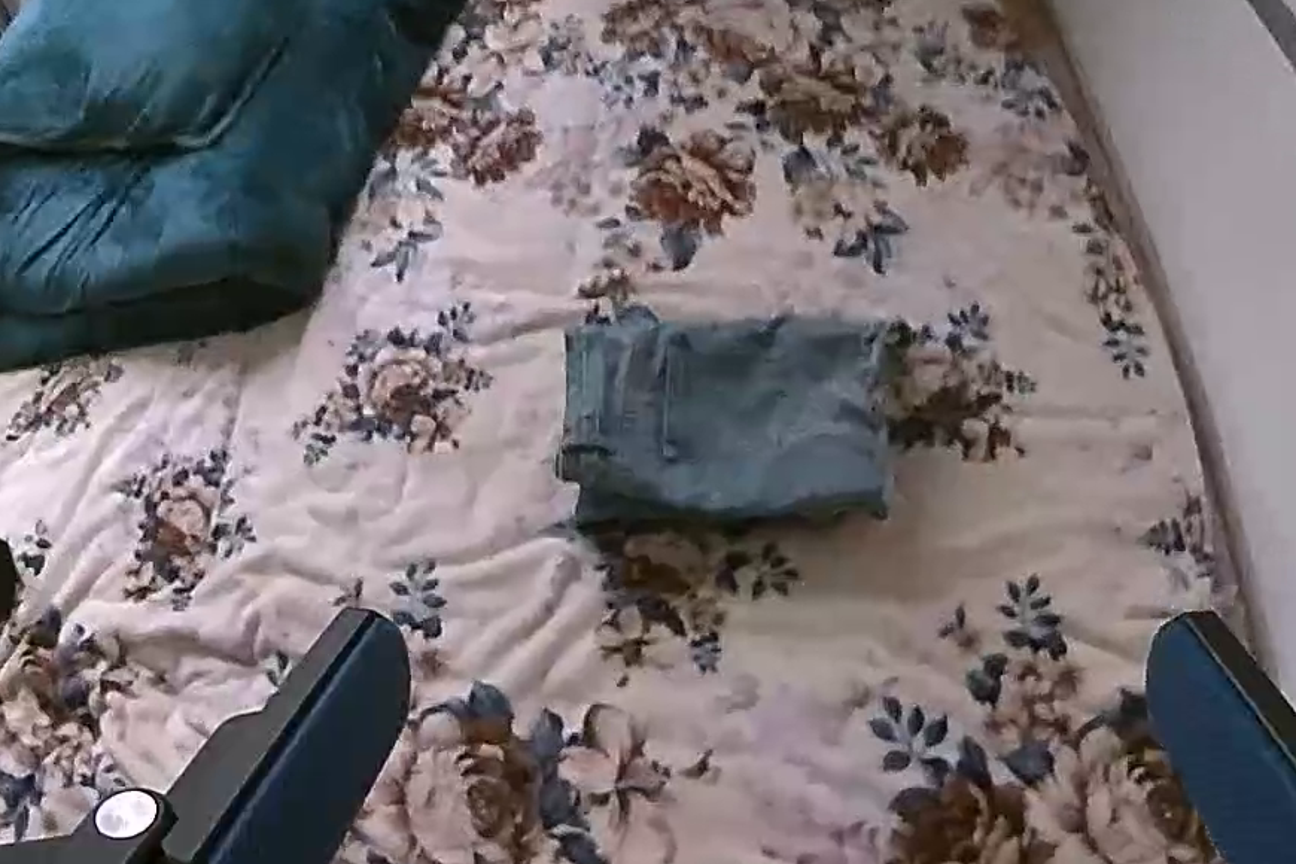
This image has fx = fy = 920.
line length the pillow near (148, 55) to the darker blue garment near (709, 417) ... 1027 mm
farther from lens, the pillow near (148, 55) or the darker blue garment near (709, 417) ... the pillow
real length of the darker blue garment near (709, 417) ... 293 mm
